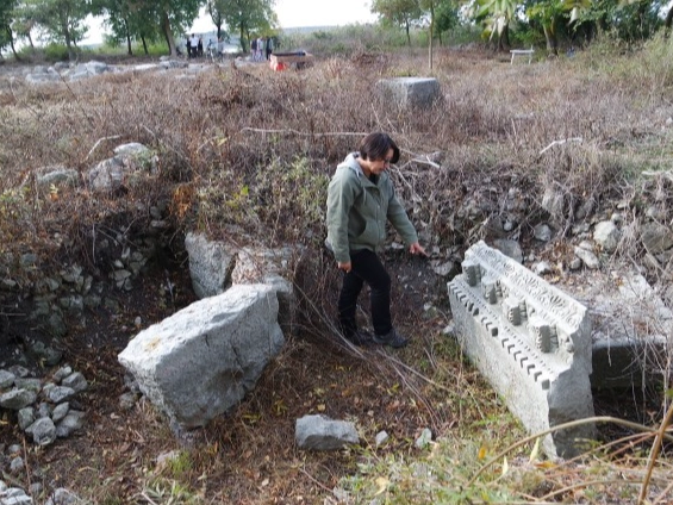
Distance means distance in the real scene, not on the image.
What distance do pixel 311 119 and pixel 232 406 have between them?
3596 millimetres

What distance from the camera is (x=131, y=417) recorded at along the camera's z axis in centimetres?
391

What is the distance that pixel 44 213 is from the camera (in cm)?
472

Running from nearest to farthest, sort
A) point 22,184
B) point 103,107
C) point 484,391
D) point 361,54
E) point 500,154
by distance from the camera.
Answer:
point 484,391 < point 22,184 < point 500,154 < point 103,107 < point 361,54

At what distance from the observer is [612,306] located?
4137 mm

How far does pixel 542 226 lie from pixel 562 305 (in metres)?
2.20

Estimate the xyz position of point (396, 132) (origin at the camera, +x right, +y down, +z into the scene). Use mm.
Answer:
(641, -1290, 6460)

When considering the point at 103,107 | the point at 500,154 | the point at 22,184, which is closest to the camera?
the point at 22,184

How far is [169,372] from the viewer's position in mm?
3334

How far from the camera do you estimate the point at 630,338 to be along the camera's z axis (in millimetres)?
3787

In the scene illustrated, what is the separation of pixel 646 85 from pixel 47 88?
10.5 m

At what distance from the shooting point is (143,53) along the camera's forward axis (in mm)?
31569

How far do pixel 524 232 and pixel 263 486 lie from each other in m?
3.31

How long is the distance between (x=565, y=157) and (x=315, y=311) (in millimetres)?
2761

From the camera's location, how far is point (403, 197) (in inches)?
218

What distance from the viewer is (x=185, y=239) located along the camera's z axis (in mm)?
5096

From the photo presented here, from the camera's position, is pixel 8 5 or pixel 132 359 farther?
pixel 8 5

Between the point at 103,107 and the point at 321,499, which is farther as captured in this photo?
the point at 103,107

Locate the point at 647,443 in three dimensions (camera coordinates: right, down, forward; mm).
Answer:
(1841, 1132, 3556)

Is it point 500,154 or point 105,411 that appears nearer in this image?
point 105,411

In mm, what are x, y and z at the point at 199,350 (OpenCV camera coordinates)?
(-794, 570, 3471)

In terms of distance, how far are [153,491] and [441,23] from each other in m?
26.1

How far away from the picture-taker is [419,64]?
46.5ft
